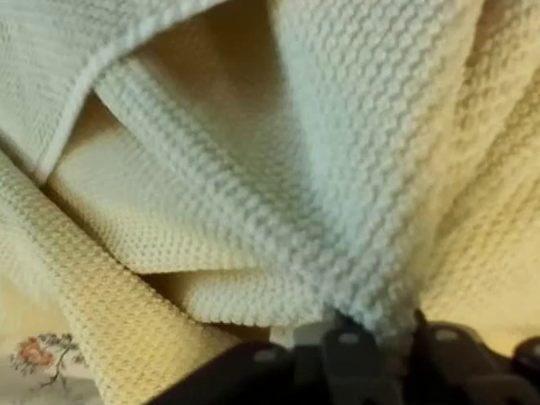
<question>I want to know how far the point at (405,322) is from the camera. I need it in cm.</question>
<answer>Looks like 13.6 cm.</answer>
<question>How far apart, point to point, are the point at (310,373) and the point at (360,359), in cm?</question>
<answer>That's roughly 1.1 cm.</answer>
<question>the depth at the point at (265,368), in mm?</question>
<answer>Looks like 114 mm.</answer>
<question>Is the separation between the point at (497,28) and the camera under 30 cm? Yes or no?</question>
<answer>yes</answer>
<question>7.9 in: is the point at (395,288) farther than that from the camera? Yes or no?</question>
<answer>no</answer>
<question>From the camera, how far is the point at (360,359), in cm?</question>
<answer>Estimated at 11.8 cm.</answer>
